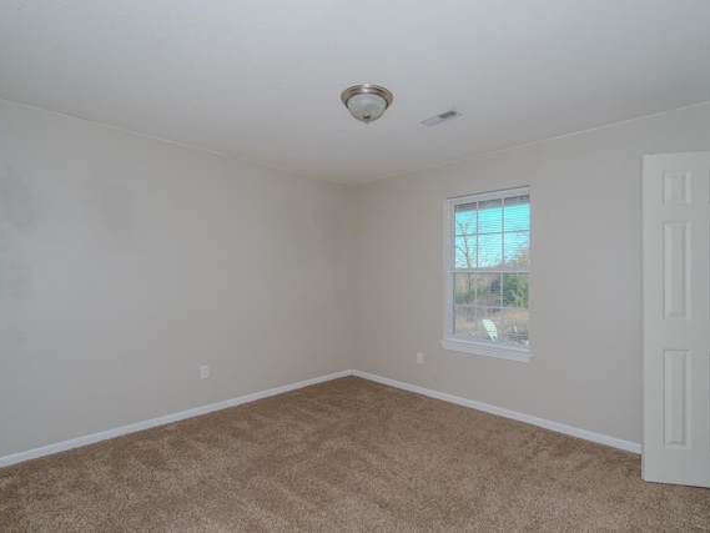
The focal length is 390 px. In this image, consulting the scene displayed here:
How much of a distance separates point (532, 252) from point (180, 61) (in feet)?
10.0

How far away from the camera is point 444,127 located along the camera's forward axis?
3.14m

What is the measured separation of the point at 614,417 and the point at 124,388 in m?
3.97

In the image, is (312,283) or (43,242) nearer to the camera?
(43,242)

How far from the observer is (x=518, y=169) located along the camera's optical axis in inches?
141

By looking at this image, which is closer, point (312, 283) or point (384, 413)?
point (384, 413)

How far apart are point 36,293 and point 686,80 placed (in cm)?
460

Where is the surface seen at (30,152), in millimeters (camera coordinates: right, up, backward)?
(-2337, 819, -2895)

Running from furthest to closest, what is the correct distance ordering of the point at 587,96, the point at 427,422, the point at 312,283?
the point at 312,283 > the point at 427,422 > the point at 587,96

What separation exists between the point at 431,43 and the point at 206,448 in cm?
316

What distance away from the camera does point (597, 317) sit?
10.2 ft

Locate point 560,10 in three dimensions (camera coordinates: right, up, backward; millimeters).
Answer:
(936, 1161, -1745)

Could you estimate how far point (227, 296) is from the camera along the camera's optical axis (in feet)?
13.0

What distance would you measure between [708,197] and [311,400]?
3.67 meters

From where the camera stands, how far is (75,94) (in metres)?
2.67

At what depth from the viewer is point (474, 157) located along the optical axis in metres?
3.89

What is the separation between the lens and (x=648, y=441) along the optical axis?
249 centimetres

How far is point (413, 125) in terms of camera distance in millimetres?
3106

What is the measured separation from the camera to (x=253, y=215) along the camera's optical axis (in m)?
4.16

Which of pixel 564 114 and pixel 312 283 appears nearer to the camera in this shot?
pixel 564 114

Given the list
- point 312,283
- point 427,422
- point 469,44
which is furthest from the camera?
point 312,283

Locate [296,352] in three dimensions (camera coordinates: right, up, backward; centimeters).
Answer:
(-68, -100, -456)

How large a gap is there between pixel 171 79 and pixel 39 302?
6.27 ft
